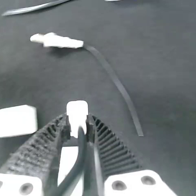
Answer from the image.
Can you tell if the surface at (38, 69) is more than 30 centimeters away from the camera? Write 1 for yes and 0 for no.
0
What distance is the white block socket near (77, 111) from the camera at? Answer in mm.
133 millimeters.
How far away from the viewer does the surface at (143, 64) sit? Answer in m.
0.213 meters.
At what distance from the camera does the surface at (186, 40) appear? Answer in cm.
21.3 centimeters.
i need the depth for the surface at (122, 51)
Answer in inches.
8.5 inches.
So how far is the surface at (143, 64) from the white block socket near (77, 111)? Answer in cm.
11.4 centimeters.
